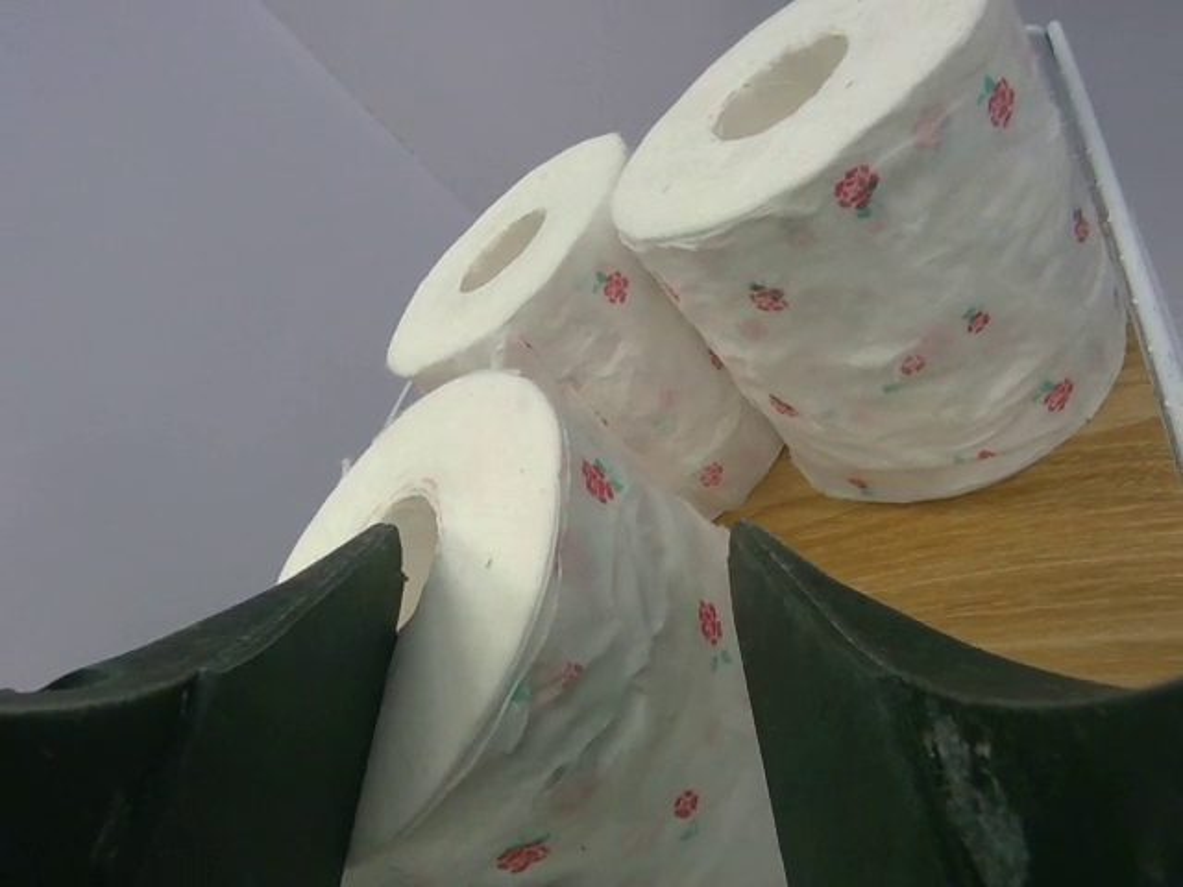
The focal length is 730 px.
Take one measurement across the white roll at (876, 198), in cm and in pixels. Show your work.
Real span ≈ 14.7 cm
Edge pixels: (751, 35), (1063, 441)
Apparent span = sqrt((1063 - 751)^2 + (441 - 35)^2) = 512 px
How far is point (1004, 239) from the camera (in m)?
0.16
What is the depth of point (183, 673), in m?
0.07
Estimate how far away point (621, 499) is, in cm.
13.6
